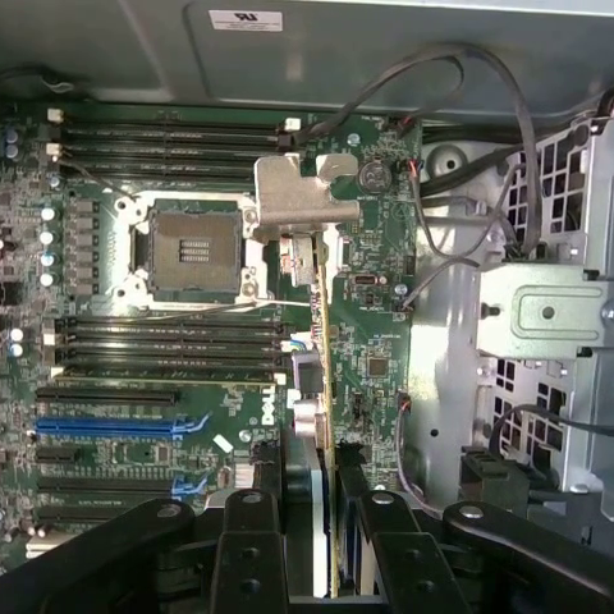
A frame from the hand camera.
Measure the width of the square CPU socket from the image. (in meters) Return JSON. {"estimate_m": 0.058}
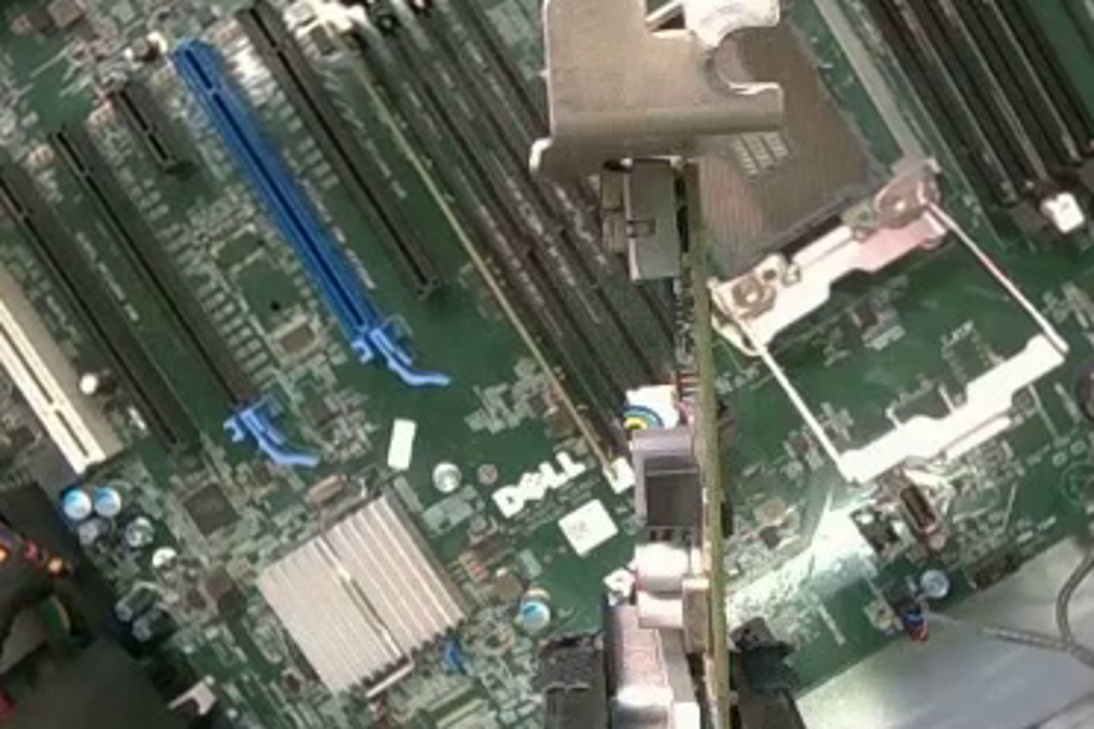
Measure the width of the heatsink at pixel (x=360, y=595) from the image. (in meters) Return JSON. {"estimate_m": 0.045}
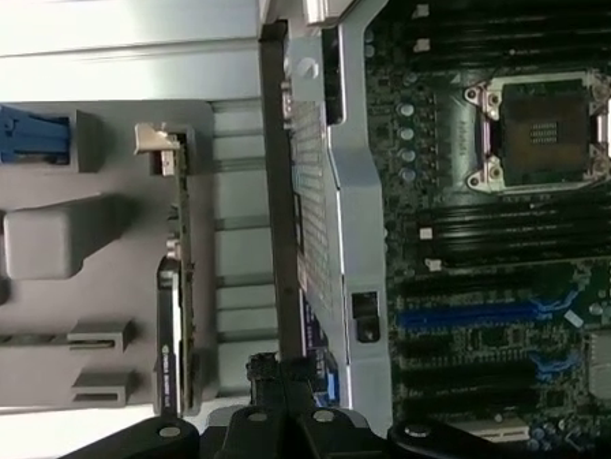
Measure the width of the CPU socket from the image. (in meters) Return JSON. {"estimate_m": 0.081}
